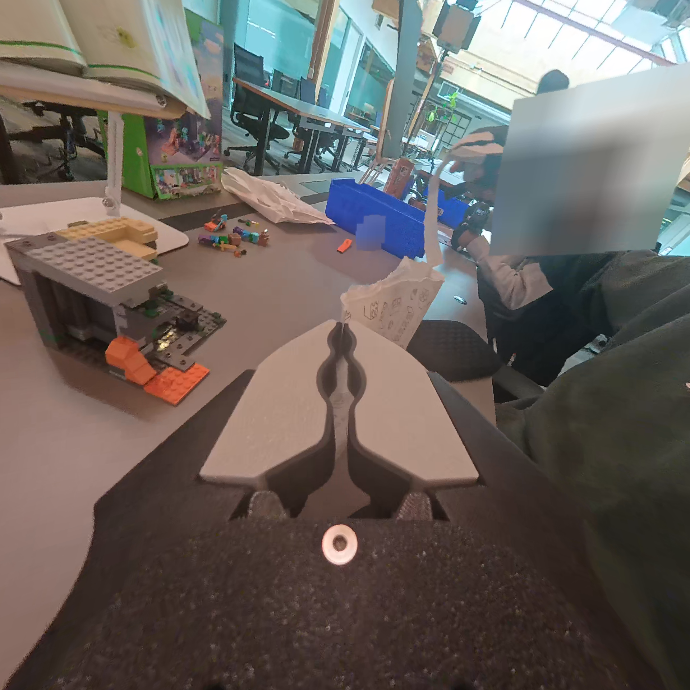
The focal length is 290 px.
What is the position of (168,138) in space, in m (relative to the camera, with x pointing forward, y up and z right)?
(0.494, 0.353, -0.301)

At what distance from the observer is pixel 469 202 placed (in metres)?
1.351

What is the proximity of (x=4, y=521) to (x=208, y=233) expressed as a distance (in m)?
0.451

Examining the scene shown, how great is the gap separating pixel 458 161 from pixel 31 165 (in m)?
2.595

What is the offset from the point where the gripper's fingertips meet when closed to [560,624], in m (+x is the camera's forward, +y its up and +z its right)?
(-0.102, -0.049, 0.032)

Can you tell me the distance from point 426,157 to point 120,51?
227.41 inches

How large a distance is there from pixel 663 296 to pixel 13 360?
28.05 inches

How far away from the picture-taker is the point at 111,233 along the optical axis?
0.829 ft

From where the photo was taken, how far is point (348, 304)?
14.7 cm

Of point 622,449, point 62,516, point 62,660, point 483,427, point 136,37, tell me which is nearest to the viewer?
point 62,660

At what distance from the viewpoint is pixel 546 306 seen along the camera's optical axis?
92.0 centimetres

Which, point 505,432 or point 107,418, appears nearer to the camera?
point 107,418

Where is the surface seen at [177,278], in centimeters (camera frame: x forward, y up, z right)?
(38.8, 8.9, -22.4)

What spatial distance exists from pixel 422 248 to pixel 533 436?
0.520m

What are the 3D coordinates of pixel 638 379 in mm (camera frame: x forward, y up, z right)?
(298, -36, 302)

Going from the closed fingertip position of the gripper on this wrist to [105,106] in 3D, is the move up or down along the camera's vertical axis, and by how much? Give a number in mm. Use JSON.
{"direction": "up", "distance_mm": 254}

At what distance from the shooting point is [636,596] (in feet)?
0.698

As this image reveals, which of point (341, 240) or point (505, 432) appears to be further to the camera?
point (341, 240)

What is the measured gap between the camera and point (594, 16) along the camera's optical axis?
13.392ft

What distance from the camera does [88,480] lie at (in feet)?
0.649

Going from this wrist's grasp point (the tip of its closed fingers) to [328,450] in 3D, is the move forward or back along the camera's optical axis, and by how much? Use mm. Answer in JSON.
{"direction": "back", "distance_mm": 70}

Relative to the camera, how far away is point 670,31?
2995 mm

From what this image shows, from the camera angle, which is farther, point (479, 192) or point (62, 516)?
point (479, 192)

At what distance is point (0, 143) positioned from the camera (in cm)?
104.1

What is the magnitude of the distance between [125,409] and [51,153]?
2831 mm

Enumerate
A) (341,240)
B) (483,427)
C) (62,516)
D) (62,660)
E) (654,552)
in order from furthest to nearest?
(341,240)
(654,552)
(62,516)
(483,427)
(62,660)

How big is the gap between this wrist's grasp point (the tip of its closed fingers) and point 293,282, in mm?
362
